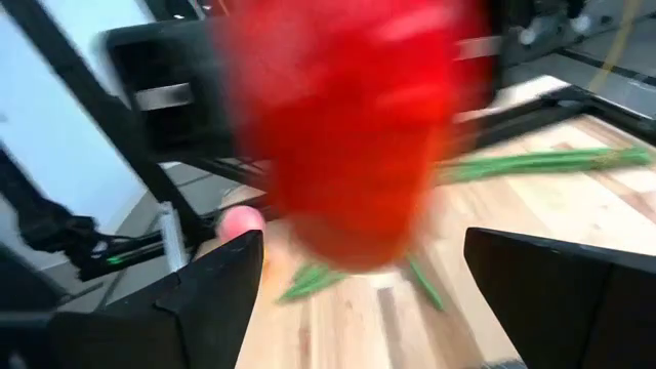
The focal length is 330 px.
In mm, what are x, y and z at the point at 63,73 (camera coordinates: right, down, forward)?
(-380, -157, 460)

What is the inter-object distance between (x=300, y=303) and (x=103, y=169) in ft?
9.431

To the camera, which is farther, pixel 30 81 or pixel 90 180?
pixel 90 180

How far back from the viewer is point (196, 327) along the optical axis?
2.58 inches

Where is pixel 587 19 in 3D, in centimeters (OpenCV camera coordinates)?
(209.7, -136.4, 271.2)

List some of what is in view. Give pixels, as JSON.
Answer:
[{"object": "blurred mango", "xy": [349, 134]}]

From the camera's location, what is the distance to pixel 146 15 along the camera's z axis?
292.2 cm

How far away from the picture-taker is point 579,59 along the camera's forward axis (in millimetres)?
2472

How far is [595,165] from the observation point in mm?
442

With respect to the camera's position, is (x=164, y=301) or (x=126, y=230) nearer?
(x=164, y=301)

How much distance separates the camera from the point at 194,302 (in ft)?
0.213

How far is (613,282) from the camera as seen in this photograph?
61 mm

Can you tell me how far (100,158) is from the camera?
8.629 ft

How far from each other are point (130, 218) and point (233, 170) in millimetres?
2963

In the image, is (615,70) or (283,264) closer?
(283,264)

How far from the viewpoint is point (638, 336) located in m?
0.058

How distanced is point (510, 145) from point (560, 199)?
0.495ft

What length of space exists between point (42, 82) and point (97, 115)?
8.124 feet
